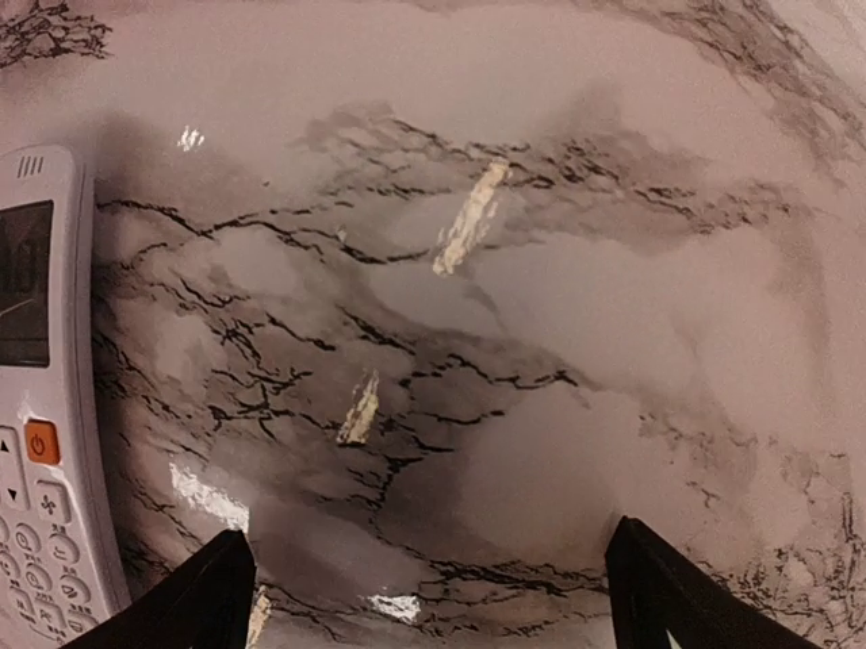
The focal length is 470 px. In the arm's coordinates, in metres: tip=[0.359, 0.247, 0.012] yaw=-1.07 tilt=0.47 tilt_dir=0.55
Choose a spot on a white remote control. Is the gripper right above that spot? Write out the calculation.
White remote control: pixel (61, 571)
Where the gripper would land: (432, 549)
Gap right in the picture ≈ -0.088 m
Gap up in the picture ≈ -0.008 m
Picture right, in the arm's axes = (cos(yaw), sin(yaw)) = (cos(-1.07), sin(-1.07)) = (0.480, -0.877)
Picture up, in the arm's axes = (-sin(yaw), cos(yaw)) = (0.877, 0.480)
Move = gap right × picture right + gap up × picture up = -0.088 × (0.480, -0.877) + (-0.008) × (0.877, 0.480) = (-0.049, 0.073) m
Goal = tip + move = (0.359, 0.247) + (-0.049, 0.073) = (0.310, 0.320) m
Length of the move = √((-0.049)² + 0.073²) = 0.088 m
Lined up (within 0.02 m)? 0.088 ≥ 0.02, so no
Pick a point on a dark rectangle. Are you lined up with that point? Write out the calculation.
Dark rectangle: pixel (25, 226)
Where the gripper would land: (432, 549)
Gap right in the picture ≈ -0.090 m
Gap up in the picture ≈ 0.073 m
Picture right, in the arm's axes = (cos(yaw), sin(yaw)) = (cos(-1.07), sin(-1.07)) = (0.480, -0.877)
Picture up, in the arm's axes = (-sin(yaw), cos(yaw)) = (0.877, 0.480)
Move = gap right × picture right + gap up × picture up = -0.090 × (0.480, -0.877) + 0.073 × (0.877, 0.480) = (0.021, 0.114) m
Goal = tip + move = (0.359, 0.247) + (0.021, 0.114) = (0.380, 0.361) m
Length of the move = √(0.021² + 0.114²) = 0.116 m
Lined up (within 0.02 m)? 0.116 ≥ 0.02, so no
